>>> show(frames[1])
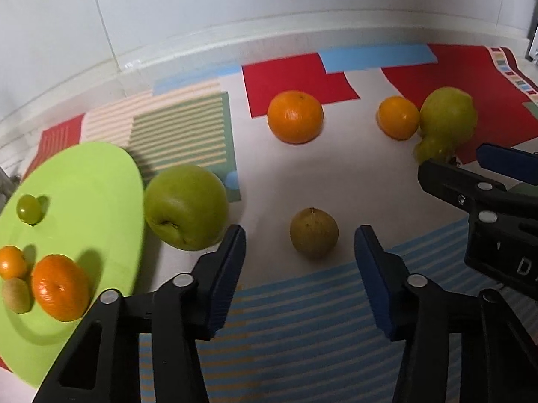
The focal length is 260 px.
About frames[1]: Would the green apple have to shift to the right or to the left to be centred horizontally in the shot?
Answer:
right
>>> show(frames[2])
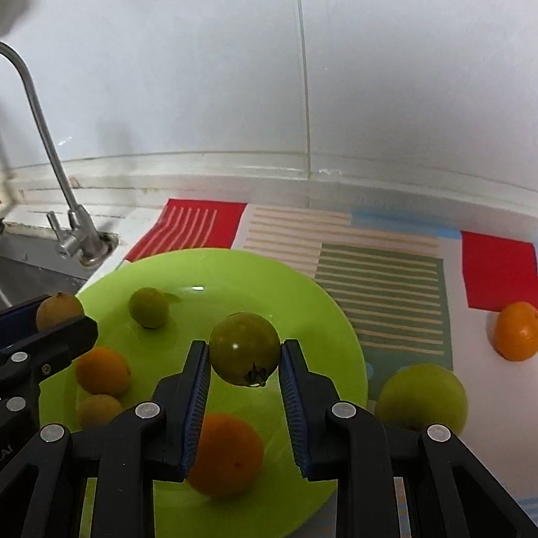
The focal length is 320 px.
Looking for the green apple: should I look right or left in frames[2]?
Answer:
right
